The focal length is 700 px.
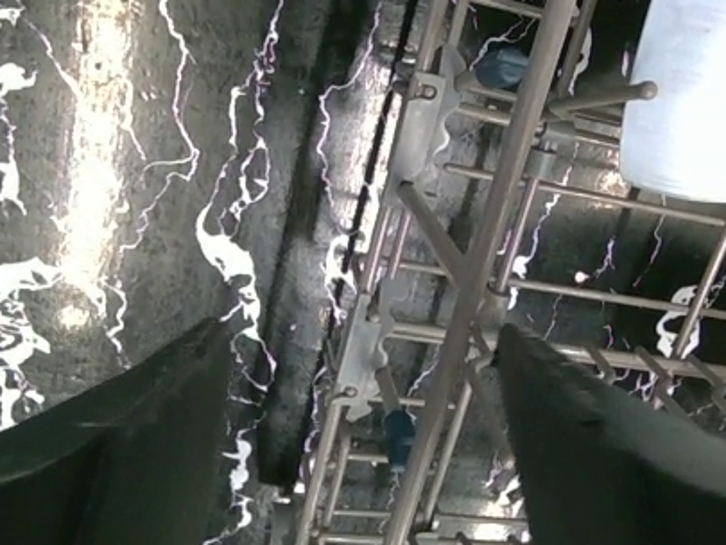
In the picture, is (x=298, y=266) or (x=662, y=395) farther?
(x=662, y=395)

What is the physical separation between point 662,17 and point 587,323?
192 mm

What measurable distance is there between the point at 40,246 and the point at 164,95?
7.9cm

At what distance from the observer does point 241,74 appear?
261mm

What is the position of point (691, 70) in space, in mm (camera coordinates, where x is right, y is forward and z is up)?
(78, 161, 48)

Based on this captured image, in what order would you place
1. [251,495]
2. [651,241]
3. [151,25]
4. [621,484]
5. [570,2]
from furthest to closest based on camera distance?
[251,495] > [651,241] > [151,25] > [570,2] > [621,484]

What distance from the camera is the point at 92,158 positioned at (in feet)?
0.88

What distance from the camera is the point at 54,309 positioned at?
11.40 inches

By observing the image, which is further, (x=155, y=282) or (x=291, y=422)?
(x=291, y=422)

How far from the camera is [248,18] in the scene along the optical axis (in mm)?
253

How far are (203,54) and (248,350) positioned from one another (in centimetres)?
12.7

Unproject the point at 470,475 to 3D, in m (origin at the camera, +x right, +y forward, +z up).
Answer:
(0.055, 0.357, -0.103)

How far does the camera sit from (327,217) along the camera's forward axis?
28.9cm

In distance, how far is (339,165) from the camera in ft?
0.92

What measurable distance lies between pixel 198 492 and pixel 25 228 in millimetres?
200

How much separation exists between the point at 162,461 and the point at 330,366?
226 millimetres

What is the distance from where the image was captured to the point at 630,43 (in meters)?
0.28

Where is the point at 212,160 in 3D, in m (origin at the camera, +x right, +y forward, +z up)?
(-0.059, 0.273, 0.044)

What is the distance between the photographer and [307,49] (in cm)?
26.0

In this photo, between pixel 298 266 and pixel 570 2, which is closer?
pixel 570 2

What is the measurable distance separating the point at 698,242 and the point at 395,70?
0.16m

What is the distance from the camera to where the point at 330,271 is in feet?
0.98

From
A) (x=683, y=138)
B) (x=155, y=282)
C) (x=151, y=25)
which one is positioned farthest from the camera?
(x=155, y=282)
